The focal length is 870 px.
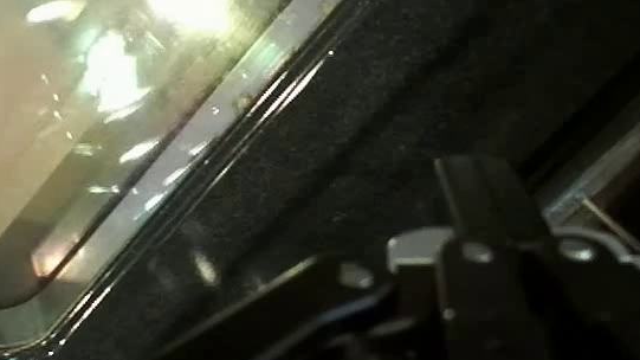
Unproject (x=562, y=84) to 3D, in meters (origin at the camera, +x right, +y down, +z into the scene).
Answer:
(0.127, -0.050, 0.452)

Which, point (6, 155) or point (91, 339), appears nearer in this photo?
point (6, 155)

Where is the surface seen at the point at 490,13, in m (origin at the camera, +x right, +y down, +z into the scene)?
(0.075, -0.074, 0.379)

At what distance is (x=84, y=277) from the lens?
0.408 metres

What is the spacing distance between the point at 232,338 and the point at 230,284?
34.3cm

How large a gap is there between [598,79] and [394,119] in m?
0.131

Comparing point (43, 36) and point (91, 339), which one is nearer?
point (43, 36)

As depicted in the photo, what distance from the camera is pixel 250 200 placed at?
40.2 centimetres

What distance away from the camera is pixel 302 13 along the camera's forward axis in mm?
352

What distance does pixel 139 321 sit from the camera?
0.436 metres

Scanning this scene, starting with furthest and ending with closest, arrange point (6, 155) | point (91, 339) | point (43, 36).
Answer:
point (91, 339) > point (6, 155) > point (43, 36)

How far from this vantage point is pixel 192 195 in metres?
0.384

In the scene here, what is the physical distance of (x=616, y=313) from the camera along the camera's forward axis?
0.351 feet

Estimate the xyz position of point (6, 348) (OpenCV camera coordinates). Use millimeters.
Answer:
(-147, 79, 416)

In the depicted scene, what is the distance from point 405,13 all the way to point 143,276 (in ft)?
0.564

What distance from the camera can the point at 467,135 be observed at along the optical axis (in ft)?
1.462

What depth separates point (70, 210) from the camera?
16.47 inches

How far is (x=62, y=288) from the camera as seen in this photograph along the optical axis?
0.416 metres

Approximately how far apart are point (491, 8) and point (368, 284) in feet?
0.924

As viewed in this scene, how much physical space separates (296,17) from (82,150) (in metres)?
0.124

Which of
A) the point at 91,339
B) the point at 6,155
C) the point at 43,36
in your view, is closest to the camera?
the point at 43,36

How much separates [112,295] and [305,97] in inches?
5.26
